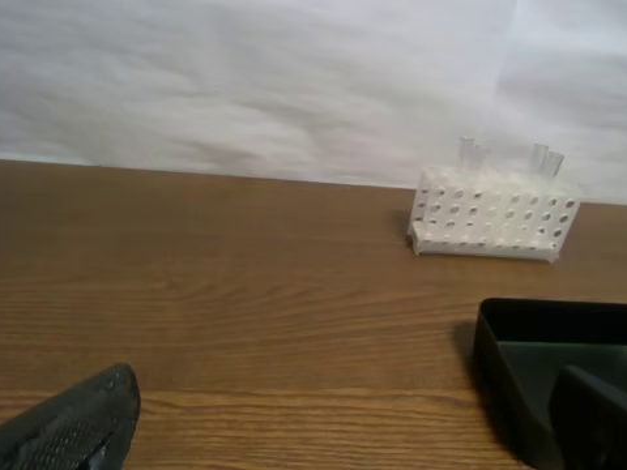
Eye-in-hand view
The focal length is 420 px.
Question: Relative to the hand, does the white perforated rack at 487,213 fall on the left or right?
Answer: right

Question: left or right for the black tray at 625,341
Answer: right

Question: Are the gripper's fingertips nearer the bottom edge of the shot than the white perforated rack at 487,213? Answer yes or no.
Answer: yes

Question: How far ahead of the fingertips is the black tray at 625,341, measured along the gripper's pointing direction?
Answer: 0.248 meters

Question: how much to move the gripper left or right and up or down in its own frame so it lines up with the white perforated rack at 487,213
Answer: 0.144 meters to the right, 0.121 meters down

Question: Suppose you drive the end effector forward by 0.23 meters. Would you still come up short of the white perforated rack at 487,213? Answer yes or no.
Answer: yes

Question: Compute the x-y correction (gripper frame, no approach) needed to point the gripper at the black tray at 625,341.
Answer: 0.246 meters to the right, 0.185 meters down

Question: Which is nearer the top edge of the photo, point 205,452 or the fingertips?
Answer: the fingertips

